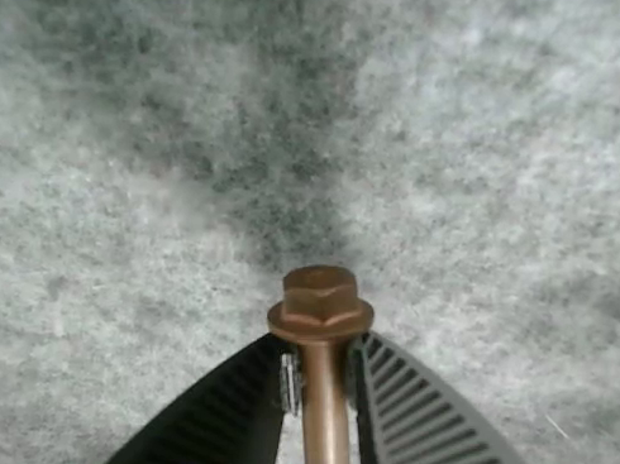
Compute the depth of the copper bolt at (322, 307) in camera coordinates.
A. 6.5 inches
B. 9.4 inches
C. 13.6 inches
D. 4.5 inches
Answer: D
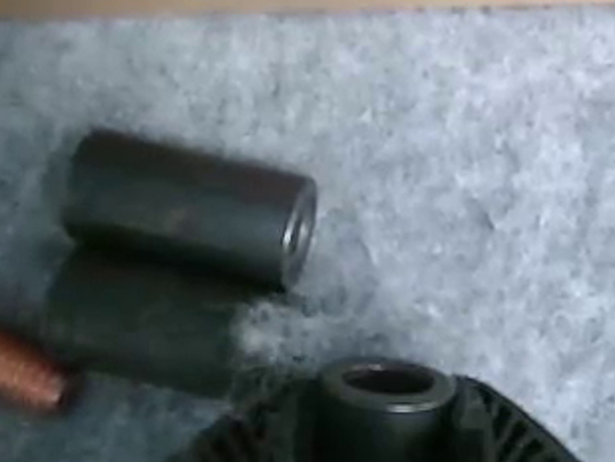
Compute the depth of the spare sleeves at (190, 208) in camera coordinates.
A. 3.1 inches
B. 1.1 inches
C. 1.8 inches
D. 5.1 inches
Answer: D
